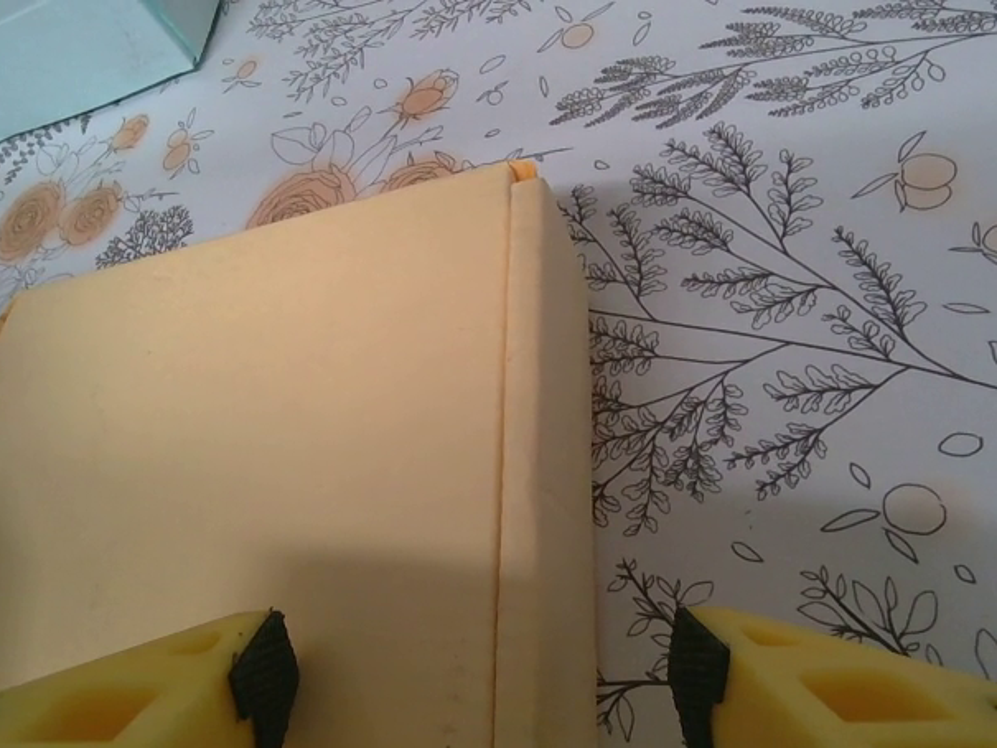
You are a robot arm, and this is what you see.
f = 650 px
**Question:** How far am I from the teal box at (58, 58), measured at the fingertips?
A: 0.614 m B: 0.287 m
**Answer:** B

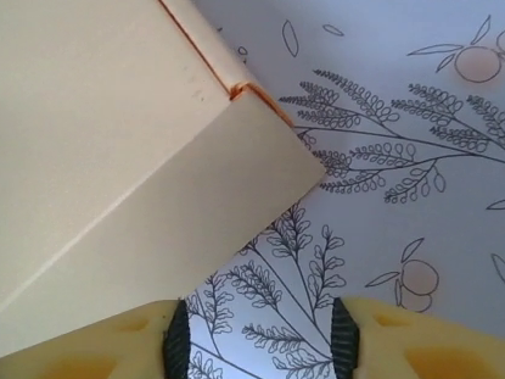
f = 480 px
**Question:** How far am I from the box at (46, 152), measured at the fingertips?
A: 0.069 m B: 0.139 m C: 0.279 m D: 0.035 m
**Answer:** A

